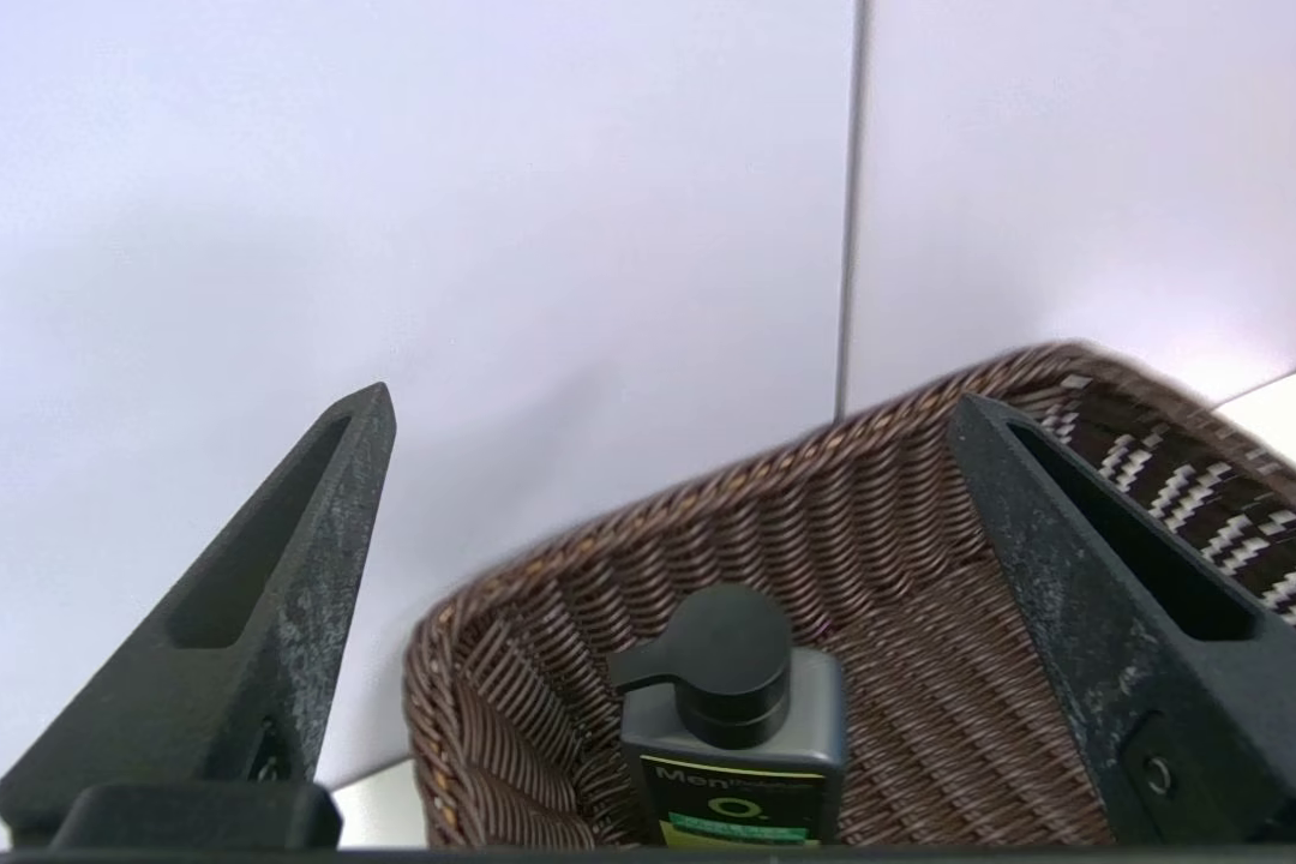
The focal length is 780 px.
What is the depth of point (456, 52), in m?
0.172
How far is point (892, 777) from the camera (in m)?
0.299
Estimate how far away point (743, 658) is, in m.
0.192
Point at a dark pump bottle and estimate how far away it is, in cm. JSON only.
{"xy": [733, 719], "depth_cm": 19.7}
